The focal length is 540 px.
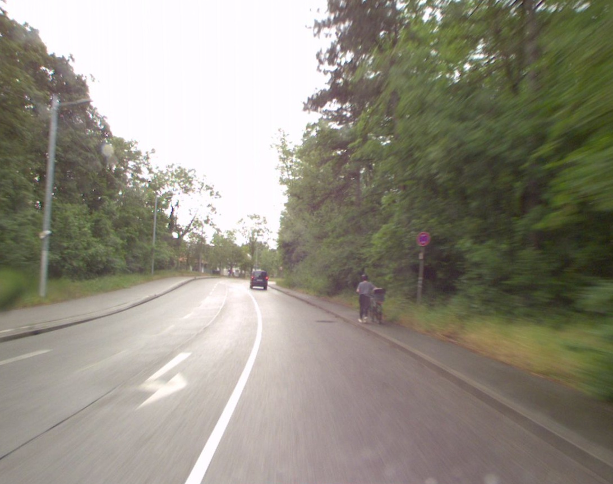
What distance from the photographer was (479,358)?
953 centimetres

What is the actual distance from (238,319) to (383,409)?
44.4ft

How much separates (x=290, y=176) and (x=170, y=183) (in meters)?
36.7

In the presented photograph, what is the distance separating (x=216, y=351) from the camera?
1150 cm

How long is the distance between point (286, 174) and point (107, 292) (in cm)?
3070

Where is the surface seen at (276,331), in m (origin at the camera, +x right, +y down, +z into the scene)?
(-0.89, 2.60, 15.75)

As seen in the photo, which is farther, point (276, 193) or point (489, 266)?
point (276, 193)

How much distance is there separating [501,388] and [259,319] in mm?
13700

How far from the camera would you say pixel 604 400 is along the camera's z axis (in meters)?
6.15

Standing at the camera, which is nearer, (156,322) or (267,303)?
(156,322)

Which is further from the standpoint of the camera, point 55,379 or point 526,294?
point 526,294

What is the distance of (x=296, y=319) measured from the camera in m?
19.5

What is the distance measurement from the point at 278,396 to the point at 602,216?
10.6 m

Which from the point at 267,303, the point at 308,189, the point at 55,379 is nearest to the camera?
the point at 55,379

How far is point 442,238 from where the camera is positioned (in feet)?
57.5

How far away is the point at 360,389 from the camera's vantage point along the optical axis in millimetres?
7566

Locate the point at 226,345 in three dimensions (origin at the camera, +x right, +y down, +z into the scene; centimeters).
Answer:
(-187, 240, 1253)

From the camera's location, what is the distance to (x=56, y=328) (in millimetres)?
15217

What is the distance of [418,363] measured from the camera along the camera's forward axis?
988 cm

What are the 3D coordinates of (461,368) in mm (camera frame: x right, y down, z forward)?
(2385, 1949, 8332)

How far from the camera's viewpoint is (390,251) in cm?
1761

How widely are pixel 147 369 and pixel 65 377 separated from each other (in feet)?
4.48

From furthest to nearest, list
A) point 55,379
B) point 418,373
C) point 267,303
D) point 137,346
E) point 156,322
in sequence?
1. point 267,303
2. point 156,322
3. point 137,346
4. point 418,373
5. point 55,379
